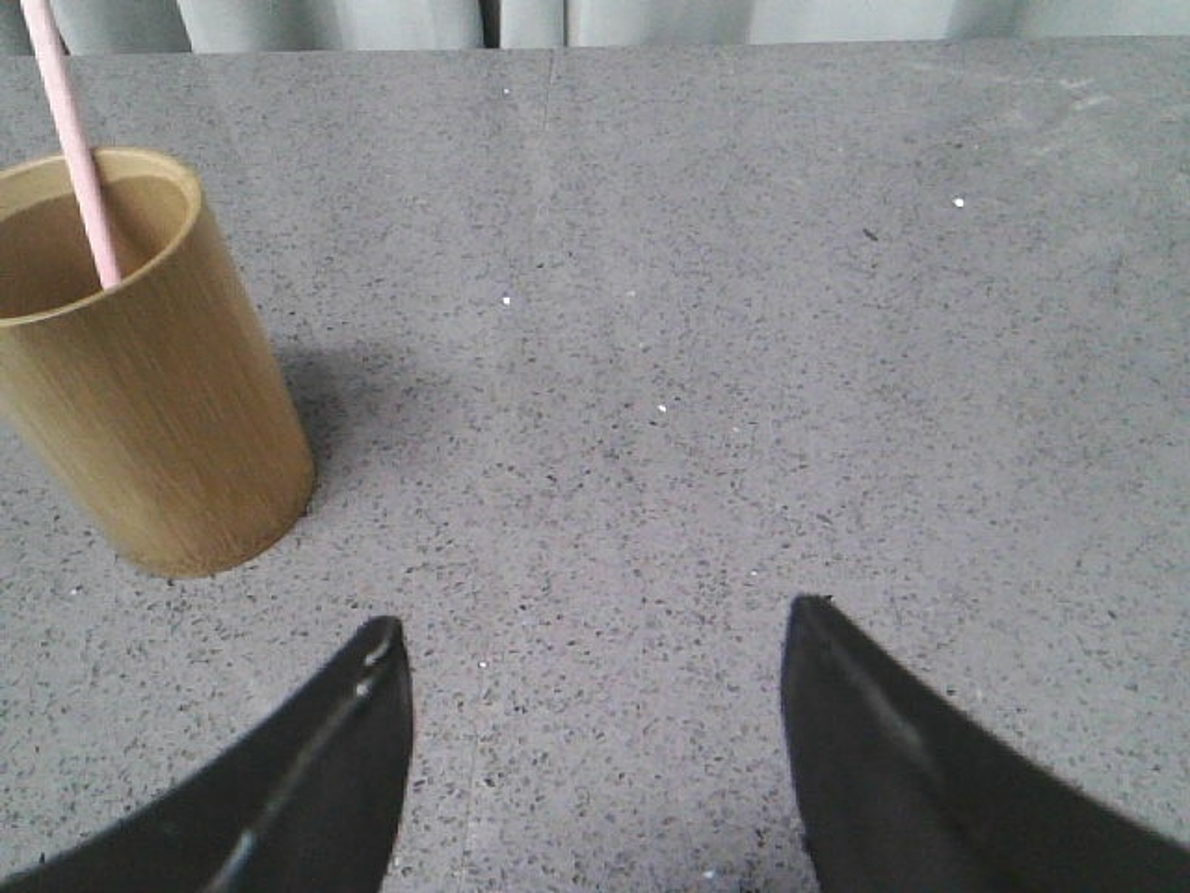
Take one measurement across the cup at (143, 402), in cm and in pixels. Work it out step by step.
Physical size ≈ 14.6 cm
Edge pixels: (44, 158), (213, 571)
Apparent size = √((213 - 44)² + (571 - 158)²) = 446 px
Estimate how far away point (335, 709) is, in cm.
8.7
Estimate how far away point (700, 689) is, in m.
0.301
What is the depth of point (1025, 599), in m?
0.318
